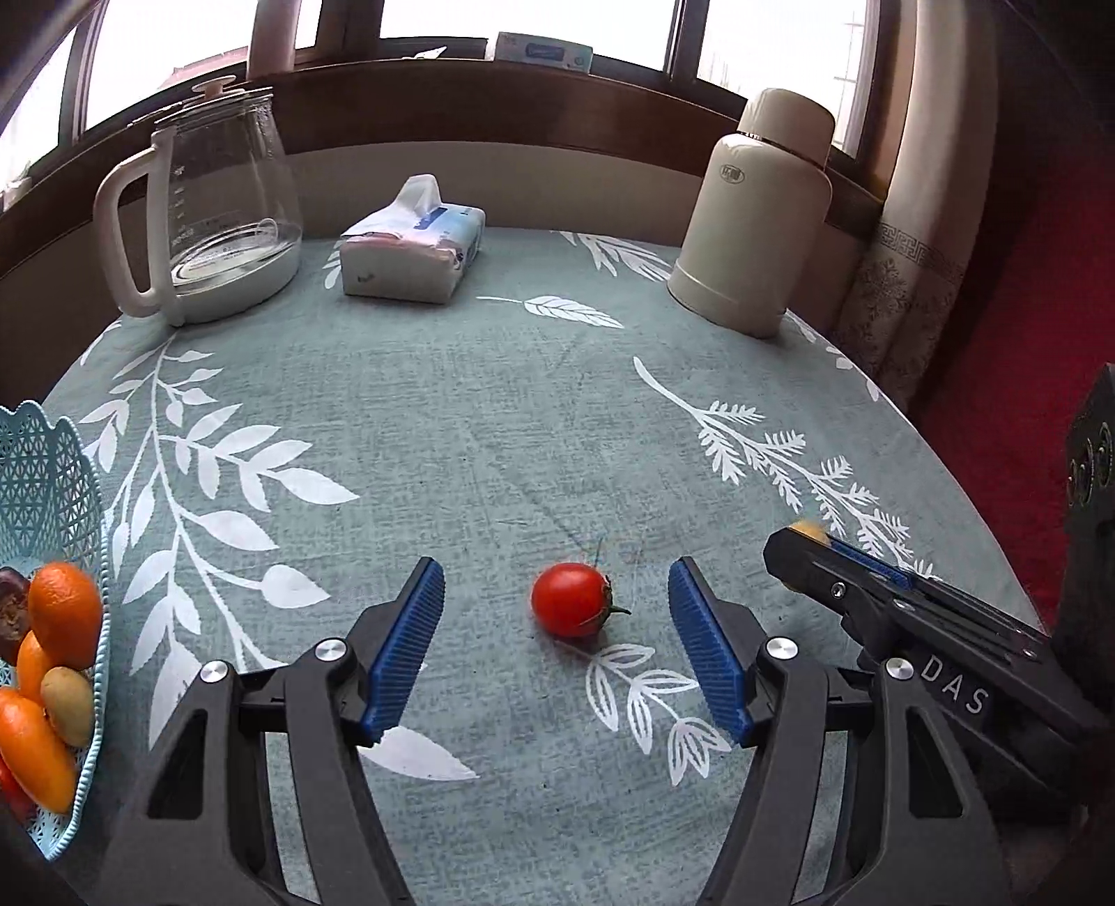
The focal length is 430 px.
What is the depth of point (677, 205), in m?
0.550
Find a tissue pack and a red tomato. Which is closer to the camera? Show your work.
Tissue pack: pixel (412, 244), depth ~ 27.2 cm
Red tomato: pixel (572, 600), depth ~ 13.8 cm
Depths: 13.8 < 27.2
Closer: red tomato
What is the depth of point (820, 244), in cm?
66.7
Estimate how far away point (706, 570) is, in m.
0.177
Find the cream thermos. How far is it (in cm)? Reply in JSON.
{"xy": [760, 210], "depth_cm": 29.4}
